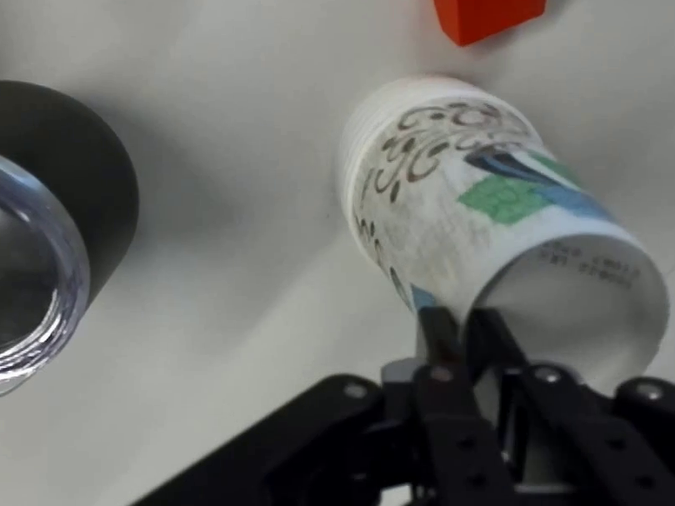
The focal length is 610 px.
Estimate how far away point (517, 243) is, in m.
0.165
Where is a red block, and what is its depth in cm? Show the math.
Position in the image: (483, 5)
Endpoints: (437, 12), (542, 12)
Apparent size = 542 - 437 = 105 px
Actual size ≈ 4.4 cm
Depth = focal length × actual size / apparent size = 610 × 4.4 / 105 = 25.6 cm
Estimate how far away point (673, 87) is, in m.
0.310
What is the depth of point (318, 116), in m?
0.289
